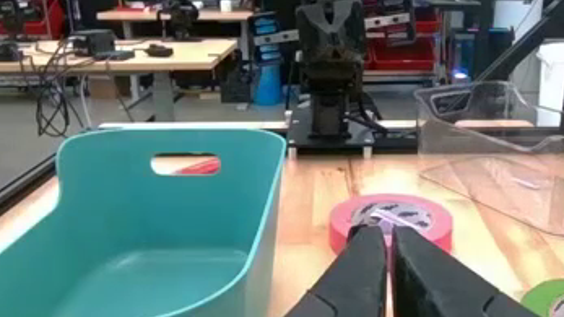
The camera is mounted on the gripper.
The teal bin located at x=134, y=277: how far in front of the fingers, along the direction the hand points? 28.7 centimeters
I'm aiming for the green tape roll located at x=559, y=293: left or right from here? right
Vertically, in the gripper's view, how far is the green tape roll located at x=559, y=293 from the jaws' center line? 16.9 centimeters down
If the end effector should aim straight at the teal bin located at x=134, y=277, what in-plane move is needed? 18.8 centimeters left, 18.7 centimeters down
How far forward must the end effector still travel before its fingertips come level with the green tape roll located at x=559, y=293? 23.7 centimeters
